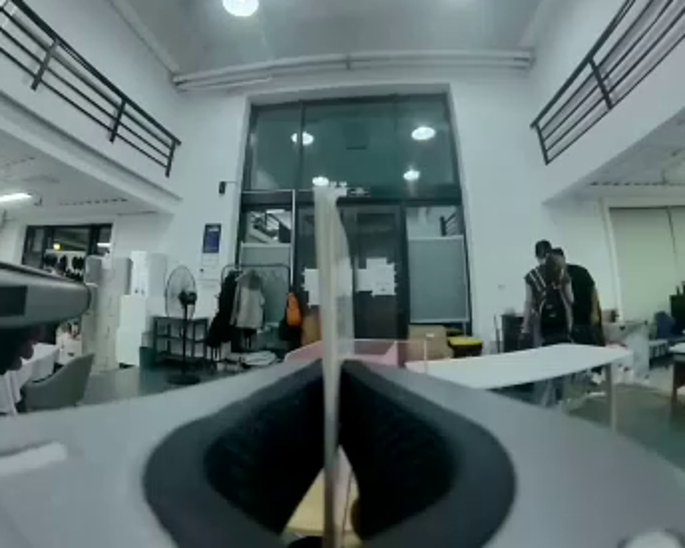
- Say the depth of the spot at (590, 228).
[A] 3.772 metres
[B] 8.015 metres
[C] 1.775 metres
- [A] 3.772 metres
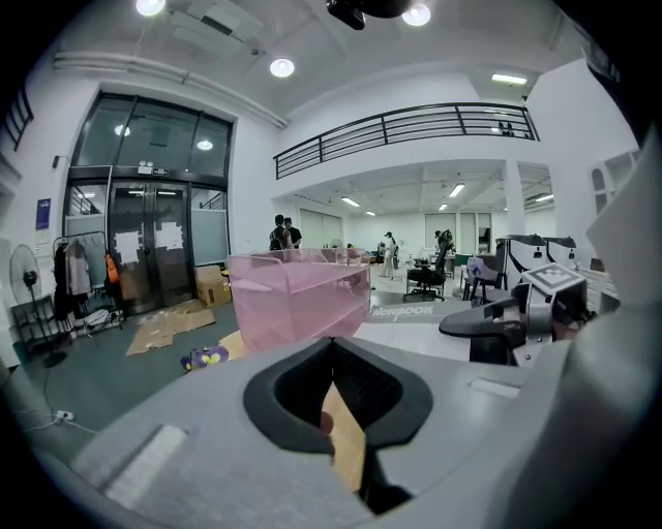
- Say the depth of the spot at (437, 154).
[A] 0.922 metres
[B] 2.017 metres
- [B] 2.017 metres
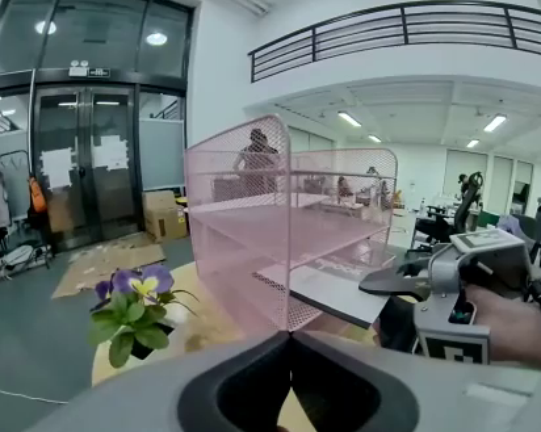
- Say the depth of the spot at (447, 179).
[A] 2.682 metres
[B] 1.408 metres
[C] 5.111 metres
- [C] 5.111 metres
